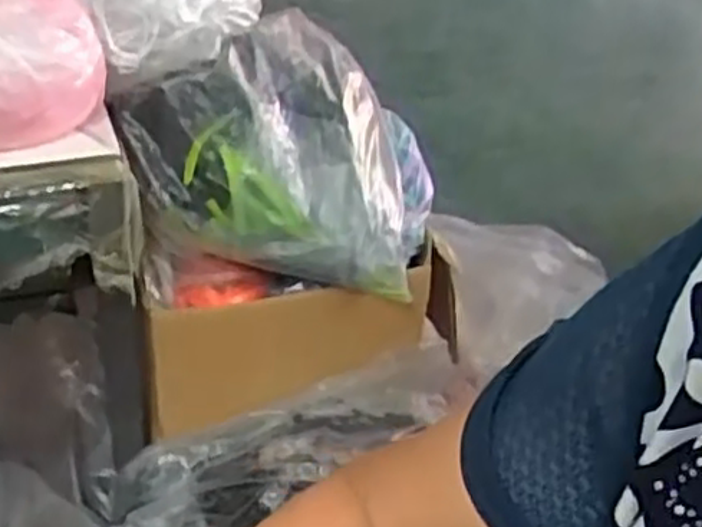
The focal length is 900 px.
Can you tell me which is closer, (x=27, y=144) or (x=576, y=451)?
(x=576, y=451)

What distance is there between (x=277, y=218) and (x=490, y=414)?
2.315ft

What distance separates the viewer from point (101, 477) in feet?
3.68

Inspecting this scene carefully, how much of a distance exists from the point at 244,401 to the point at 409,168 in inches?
14.46

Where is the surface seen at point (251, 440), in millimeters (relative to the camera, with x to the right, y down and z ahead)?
(-125, 224, 1129)

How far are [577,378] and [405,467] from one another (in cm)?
11.2

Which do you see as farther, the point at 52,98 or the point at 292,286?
the point at 292,286

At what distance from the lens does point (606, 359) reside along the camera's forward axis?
29.8cm

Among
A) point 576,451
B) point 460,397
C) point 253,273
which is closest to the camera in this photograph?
point 576,451

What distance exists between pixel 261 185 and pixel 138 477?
1.335 feet

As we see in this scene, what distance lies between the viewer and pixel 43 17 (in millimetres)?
840

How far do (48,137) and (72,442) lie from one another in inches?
17.11

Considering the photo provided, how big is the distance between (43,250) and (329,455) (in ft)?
1.26

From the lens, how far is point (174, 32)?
1005 millimetres

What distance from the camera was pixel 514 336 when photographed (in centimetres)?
142.2

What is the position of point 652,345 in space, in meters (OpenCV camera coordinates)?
(0.089, 0.025, 0.280)

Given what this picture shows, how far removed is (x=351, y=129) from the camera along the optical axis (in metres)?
1.04

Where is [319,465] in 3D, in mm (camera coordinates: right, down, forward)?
(-35, 222, 986)

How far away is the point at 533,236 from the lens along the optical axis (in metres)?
1.48

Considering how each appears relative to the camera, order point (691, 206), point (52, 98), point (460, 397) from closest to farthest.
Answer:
point (52, 98) < point (460, 397) < point (691, 206)

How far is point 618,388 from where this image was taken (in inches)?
11.50

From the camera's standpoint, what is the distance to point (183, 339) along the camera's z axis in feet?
3.41

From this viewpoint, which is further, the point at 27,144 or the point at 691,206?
the point at 691,206
